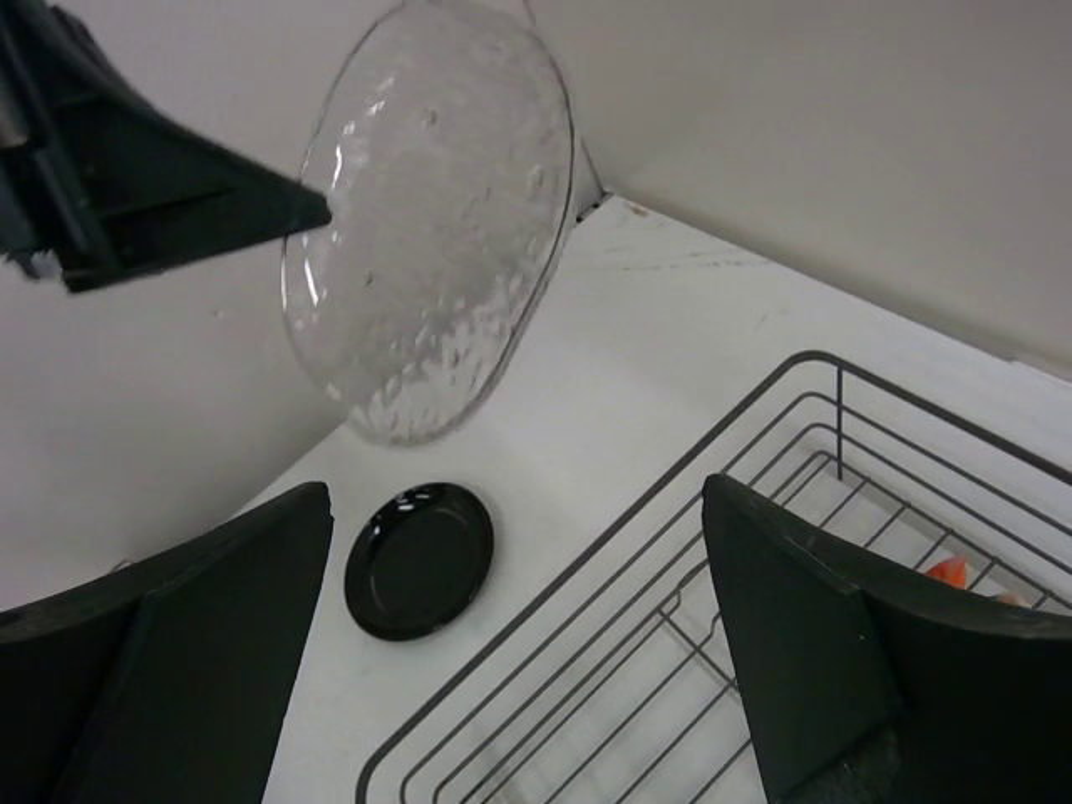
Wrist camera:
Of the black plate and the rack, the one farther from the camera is the black plate.
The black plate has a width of 146 millimeters.
